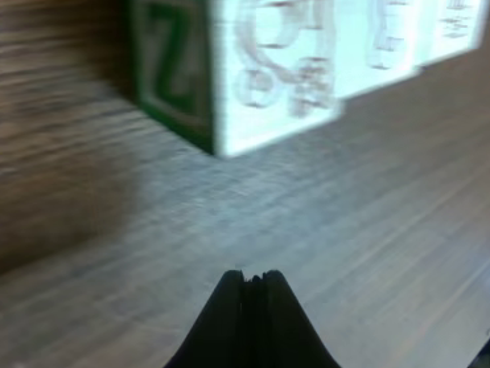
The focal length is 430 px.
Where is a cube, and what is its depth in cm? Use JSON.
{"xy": [231, 15], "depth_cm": 6.2}
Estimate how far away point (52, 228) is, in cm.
8.8
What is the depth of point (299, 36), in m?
0.072
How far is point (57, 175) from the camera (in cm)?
8.5
